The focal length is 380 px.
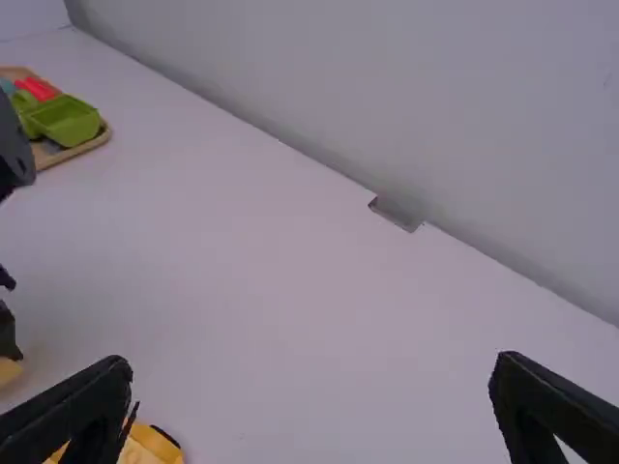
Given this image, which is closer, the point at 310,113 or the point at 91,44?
the point at 310,113

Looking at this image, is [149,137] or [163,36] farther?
[163,36]

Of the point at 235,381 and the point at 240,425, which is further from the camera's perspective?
the point at 235,381

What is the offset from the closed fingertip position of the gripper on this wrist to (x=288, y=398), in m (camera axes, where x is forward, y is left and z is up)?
(0.208, 0.018, -0.095)

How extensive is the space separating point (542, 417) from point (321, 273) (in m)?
0.32

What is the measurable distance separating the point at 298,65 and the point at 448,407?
1.397 ft

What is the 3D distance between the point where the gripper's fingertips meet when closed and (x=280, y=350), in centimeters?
24.5

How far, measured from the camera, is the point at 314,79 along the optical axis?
487 millimetres

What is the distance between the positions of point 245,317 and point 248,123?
1.102 ft

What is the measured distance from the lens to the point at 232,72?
56.9 cm

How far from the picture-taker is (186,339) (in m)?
0.33

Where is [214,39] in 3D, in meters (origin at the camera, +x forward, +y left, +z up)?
(0.556, 0.142, 0.292)

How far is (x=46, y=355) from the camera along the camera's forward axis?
0.30 meters

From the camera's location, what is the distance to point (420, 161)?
0.46m

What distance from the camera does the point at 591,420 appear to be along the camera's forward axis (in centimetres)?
6.2

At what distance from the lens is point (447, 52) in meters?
0.38

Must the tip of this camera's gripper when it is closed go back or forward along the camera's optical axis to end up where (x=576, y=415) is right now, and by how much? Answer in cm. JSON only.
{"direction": "back", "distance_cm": 2.9}

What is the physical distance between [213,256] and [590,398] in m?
0.36

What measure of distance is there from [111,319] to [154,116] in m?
0.34

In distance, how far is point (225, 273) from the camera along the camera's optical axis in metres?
0.38

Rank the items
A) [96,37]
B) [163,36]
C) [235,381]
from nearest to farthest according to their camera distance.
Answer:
[235,381], [163,36], [96,37]

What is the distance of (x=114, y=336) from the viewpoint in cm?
32.2

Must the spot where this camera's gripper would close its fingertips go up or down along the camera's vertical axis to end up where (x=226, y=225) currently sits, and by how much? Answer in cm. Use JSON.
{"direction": "up", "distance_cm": 4.7}

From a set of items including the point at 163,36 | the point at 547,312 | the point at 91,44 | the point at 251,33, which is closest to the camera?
the point at 547,312

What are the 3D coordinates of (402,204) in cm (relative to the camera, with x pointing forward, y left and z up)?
(48.8, -11.8, 4.1)

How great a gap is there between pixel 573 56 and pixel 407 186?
0.696ft

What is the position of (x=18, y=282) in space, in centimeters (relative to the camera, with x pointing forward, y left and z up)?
(34.8, 27.1, -4.3)
